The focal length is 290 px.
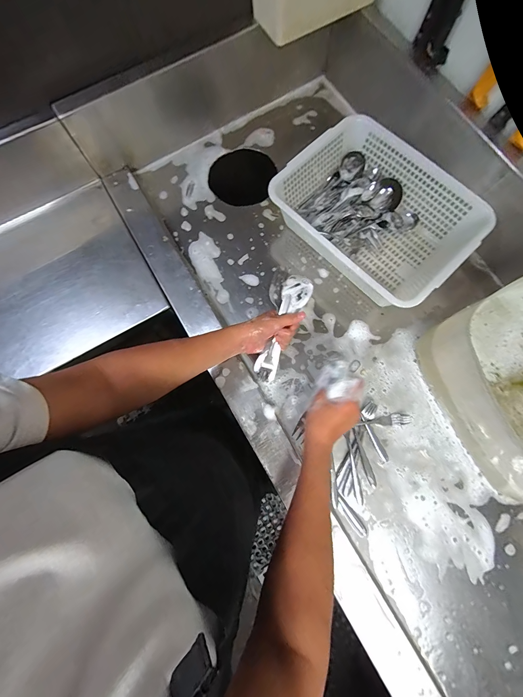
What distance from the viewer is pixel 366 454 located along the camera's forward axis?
0.576m

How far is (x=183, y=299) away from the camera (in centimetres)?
63.9

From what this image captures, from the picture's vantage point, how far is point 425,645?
1.691ft

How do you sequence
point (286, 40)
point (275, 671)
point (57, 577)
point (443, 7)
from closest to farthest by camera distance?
point (57, 577)
point (275, 671)
point (443, 7)
point (286, 40)

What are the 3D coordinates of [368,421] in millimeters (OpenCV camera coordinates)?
(219, 149, 588)

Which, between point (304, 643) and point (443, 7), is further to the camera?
point (443, 7)

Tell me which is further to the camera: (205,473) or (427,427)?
(427,427)

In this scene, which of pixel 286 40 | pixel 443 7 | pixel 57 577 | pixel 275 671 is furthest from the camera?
pixel 286 40

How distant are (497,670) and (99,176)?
1305 millimetres

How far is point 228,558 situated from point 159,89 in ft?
2.830

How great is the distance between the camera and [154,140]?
2.337 ft

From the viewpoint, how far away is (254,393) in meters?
0.585

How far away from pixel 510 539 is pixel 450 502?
4.90 inches

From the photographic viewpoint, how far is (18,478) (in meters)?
0.207

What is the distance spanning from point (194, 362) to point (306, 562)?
0.315 metres

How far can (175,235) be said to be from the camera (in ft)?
2.317

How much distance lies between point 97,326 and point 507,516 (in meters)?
0.922

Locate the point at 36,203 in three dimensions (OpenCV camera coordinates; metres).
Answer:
(-0.552, -0.358, 0.706)

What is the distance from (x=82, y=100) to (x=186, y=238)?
32.1 centimetres

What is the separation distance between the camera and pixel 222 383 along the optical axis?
23.43 inches

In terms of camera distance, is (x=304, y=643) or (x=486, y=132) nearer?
(x=304, y=643)

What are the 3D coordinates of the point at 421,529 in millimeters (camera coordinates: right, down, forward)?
(306, 344, 547)

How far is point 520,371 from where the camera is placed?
52.9 cm
